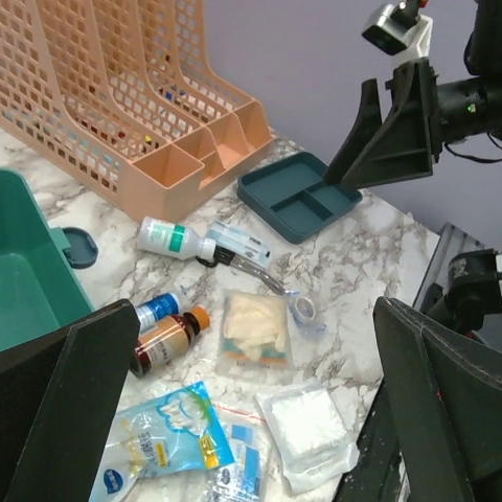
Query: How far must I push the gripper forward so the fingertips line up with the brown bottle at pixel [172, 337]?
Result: 133 mm
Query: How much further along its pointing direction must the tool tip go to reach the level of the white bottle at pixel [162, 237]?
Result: 277 mm
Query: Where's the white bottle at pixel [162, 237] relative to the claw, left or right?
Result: left
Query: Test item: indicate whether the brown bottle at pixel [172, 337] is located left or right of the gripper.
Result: left
